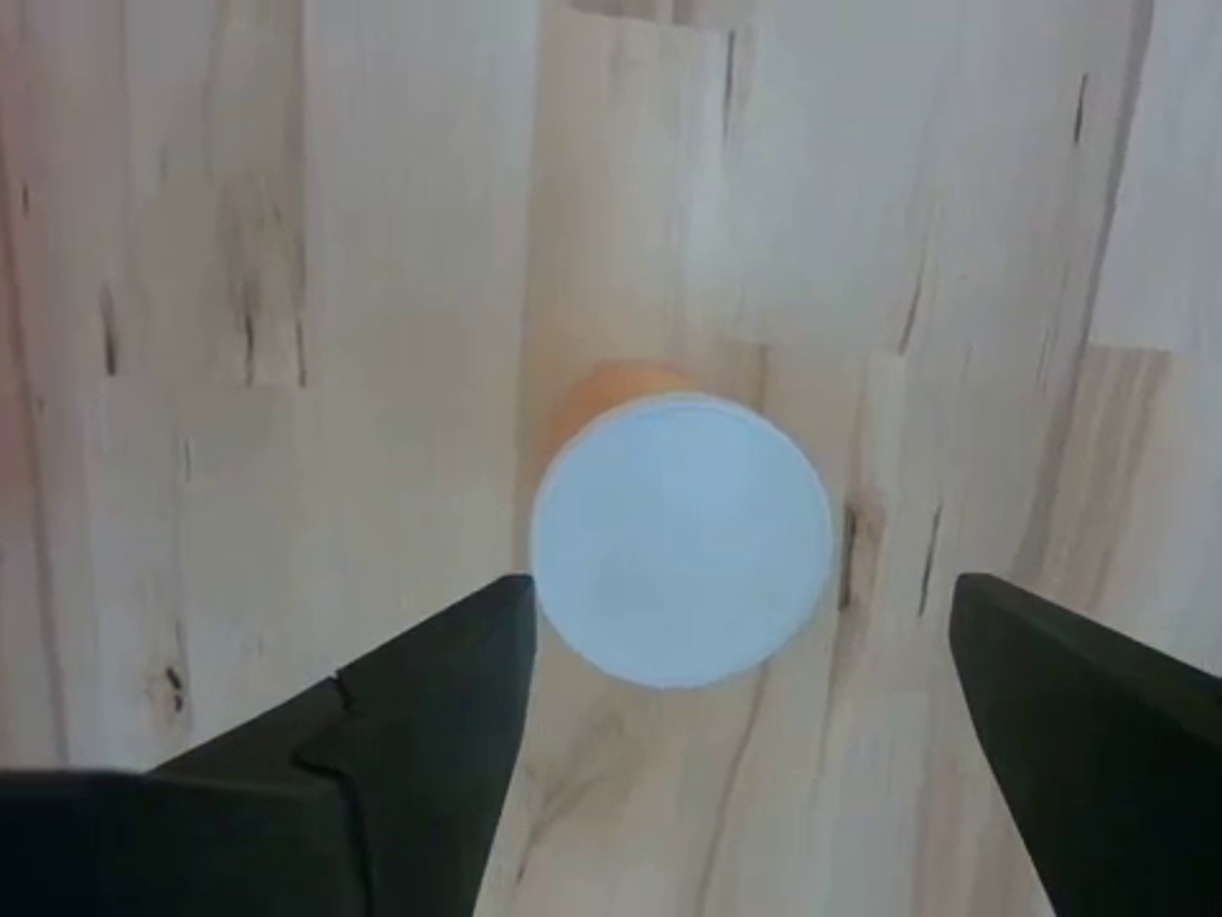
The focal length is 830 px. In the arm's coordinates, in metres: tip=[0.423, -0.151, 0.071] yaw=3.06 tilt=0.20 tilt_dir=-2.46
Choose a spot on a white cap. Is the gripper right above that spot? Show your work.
White cap: at (678, 531)
Where the gripper would land: (725, 569)
Error right in the image ≈ -0.007 m
Error up in the image ≈ 0.006 m
Image right, in the arm's axes = (cos(yaw), sin(yaw)) = (cos(3.06), sin(3.06)) = (-0.997, 0.082)
Image up, in the arm's axes = (-sin(yaw), cos(yaw)) = (-0.082, -0.997)
Move = error right × image right + error up × image up = -0.007 × (-0.997, 0.082) + 0.006 × (-0.082, -0.997) = (0.006, -0.007) m
Target = tip + move = (0.423, -0.151) + (0.006, -0.007) = (0.429, -0.158) m
Length of the move = √(0.006² + (-0.007)²) = 0.009 m
Lined up (within 0.02 m)? 0.009 < 0.02, so yes
